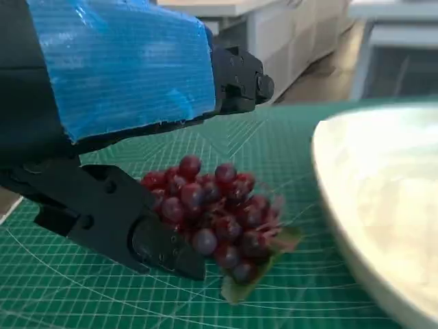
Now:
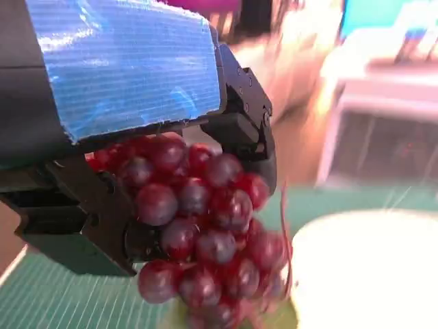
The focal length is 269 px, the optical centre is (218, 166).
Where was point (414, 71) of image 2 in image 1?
out of view
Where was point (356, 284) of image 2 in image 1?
[389, 172]
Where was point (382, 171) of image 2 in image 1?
hidden
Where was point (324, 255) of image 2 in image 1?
[354, 144]
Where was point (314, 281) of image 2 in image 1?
[342, 167]
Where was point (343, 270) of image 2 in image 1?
[374, 160]
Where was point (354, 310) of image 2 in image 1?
[387, 193]
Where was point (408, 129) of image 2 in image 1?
out of view
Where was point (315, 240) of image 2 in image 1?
[344, 127]
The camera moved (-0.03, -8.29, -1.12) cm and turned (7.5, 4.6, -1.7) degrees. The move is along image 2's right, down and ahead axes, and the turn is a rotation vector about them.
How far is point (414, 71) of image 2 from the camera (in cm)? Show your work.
In image 1: out of view, so can't triangulate
Depth by eye ≈ 111.8 cm
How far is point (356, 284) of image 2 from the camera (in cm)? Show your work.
In image 1: (389, 172)
Lens distortion: small
With the camera's turn undone = (389, 172) rotated by (-7.5, -4.6, 1.7) degrees = (361, 211)
Shift in y = 211 - 284 = -73 px
Pixels from centre = 211 - 166 = 45 px
Depth = (focal length · move down - pixels from centre · move ahead) / shift = (269 · (-8.29) - 45 · (-1.12)) / (-73) = (-2230.01 - (-50.4)) / (-73) = -2179.61 / (-73) = 29.9 cm
